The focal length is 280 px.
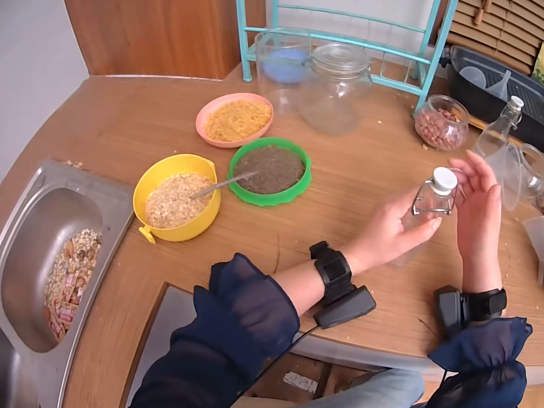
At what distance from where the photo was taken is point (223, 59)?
573mm

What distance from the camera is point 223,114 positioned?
19.65 inches

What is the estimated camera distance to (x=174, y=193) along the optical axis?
390 mm

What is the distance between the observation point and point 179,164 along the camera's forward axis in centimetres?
43.1

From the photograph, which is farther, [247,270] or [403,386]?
[403,386]

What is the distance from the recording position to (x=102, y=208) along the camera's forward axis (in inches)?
16.97

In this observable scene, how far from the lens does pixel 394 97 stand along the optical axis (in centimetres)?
54.5

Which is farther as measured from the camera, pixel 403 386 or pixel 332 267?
pixel 403 386

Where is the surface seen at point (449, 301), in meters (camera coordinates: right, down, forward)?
(0.204, 0.116, 0.265)

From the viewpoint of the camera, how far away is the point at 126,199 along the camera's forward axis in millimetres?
426

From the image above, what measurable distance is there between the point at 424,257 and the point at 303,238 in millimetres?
176

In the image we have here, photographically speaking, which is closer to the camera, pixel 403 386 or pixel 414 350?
pixel 414 350

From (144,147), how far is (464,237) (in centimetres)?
55.0

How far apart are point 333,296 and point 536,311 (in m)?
0.358

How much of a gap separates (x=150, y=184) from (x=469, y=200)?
0.446 metres

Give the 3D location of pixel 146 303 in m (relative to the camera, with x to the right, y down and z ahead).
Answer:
(-0.177, 0.132, 0.340)

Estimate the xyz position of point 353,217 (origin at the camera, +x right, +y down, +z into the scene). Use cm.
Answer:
(11.6, 2.0, 38.9)

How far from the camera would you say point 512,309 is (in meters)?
0.285

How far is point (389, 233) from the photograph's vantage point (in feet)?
0.928

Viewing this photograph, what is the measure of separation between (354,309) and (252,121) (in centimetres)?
34.9

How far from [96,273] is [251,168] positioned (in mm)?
299
